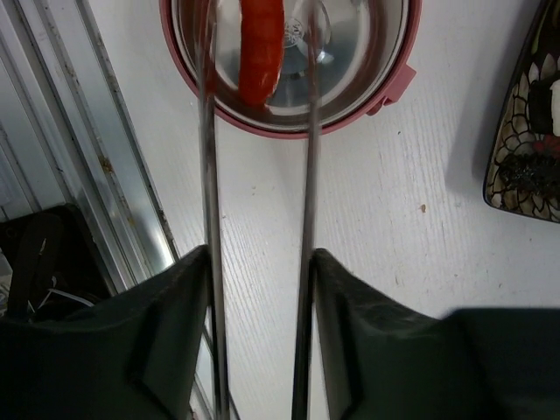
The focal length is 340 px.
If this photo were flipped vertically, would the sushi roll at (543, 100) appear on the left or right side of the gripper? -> right
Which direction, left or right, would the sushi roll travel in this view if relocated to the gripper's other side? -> left
